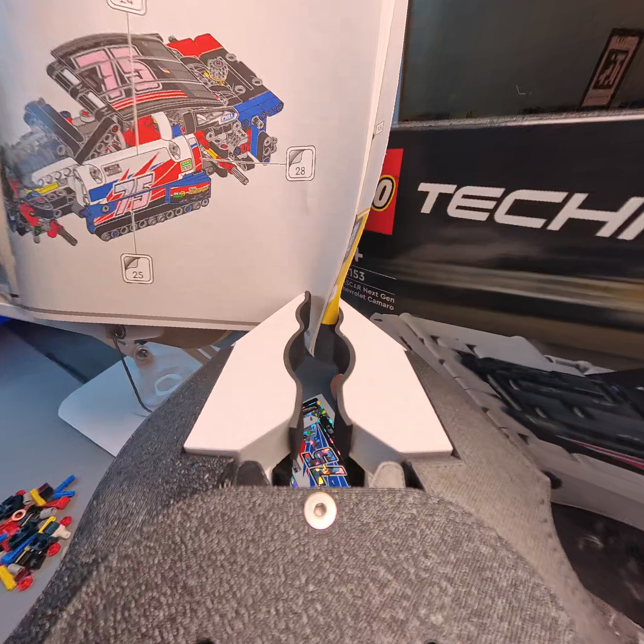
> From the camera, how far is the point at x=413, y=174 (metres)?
I'd estimate 0.126m.
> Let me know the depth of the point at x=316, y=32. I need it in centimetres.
12.0cm from the camera.
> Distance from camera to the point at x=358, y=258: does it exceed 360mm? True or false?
false
